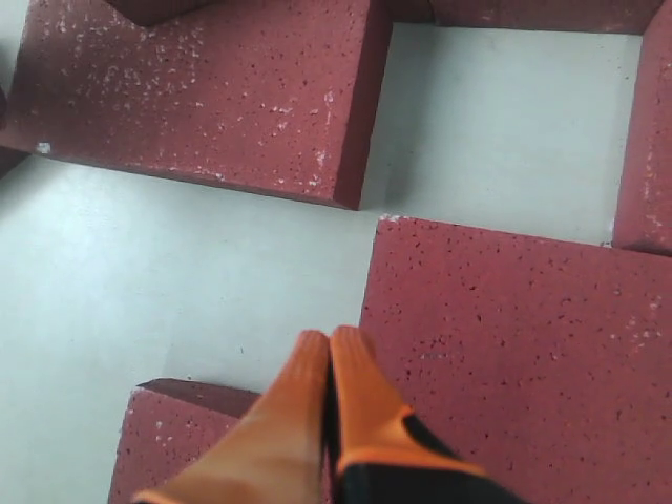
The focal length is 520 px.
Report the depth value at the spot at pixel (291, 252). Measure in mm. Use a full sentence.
From the viewpoint of this photo, the spot at pixel (291, 252) is 325 millimetres away.

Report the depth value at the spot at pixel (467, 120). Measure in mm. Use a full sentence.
From the viewpoint of this photo, the spot at pixel (467, 120) is 298 millimetres away.

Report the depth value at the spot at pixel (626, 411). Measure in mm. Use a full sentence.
From the viewpoint of this photo, the spot at pixel (626, 411) is 219 millimetres away.

